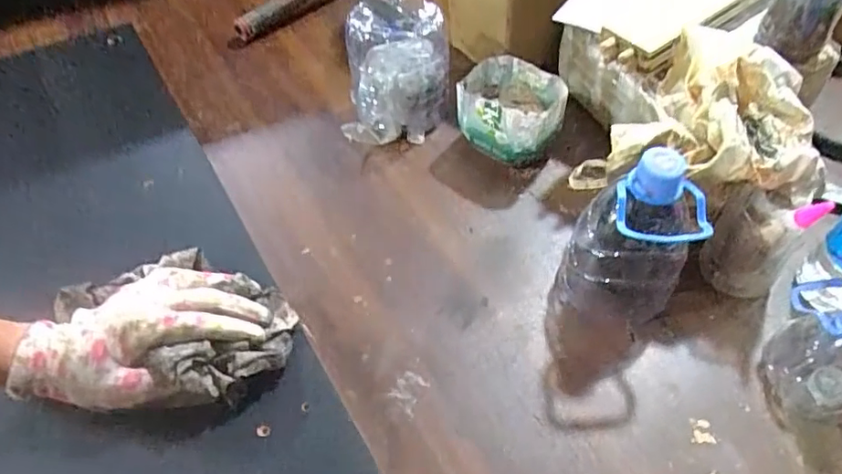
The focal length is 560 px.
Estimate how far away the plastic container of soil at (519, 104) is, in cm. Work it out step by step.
Opposite edges: (456, 107), (566, 107)
Actual size ≈ 11.1 cm
Apparent size = 566 − 456 = 110 px
Distance from the camera = focal length × actual size ÷ apparent size = 560 × 11.1 ÷ 110 = 56.5 cm
